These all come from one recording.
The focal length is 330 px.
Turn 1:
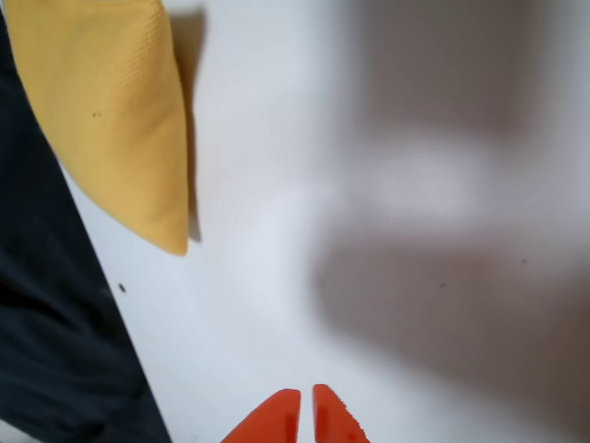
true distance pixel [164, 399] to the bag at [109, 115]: 27.5cm.
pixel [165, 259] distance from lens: 19.0cm.
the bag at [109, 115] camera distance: 10.6cm.
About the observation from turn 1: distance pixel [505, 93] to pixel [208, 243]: 12.6cm.
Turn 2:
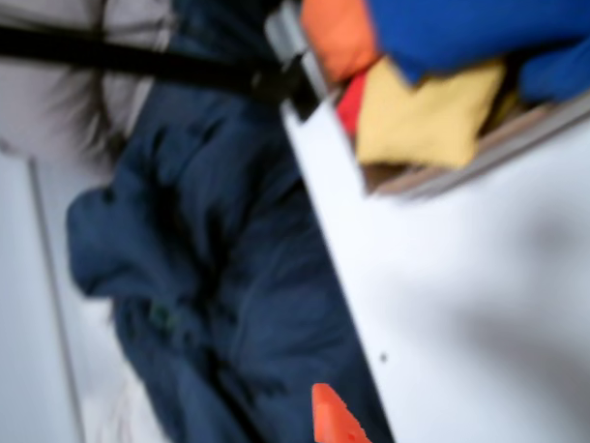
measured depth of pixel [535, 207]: 21.6cm.
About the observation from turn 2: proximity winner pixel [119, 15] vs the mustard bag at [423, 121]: The mustard bag at [423, 121].
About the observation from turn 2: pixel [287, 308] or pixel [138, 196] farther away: Pixel [138, 196].
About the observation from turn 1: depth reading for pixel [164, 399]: 29.5cm.
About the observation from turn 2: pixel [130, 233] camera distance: 47.0cm.
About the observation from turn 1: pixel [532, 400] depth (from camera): 10.5cm.
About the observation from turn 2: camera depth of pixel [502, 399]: 24.2cm.
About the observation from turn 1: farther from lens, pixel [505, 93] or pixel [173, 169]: Pixel [173, 169].
